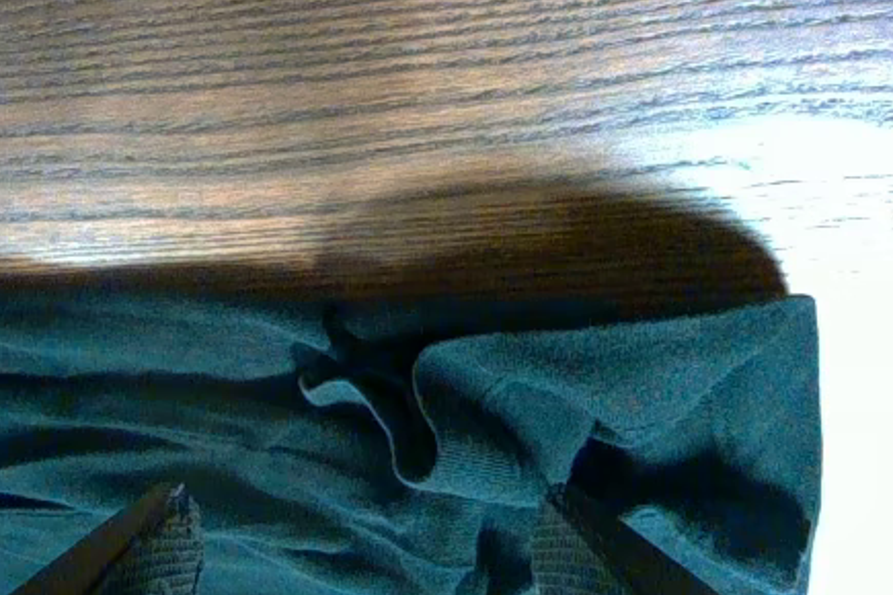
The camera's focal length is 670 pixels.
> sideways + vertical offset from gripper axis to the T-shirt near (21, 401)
9.0 cm left, then 3.1 cm down
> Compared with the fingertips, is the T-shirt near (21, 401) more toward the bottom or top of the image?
top
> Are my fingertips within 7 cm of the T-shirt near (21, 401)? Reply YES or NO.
NO
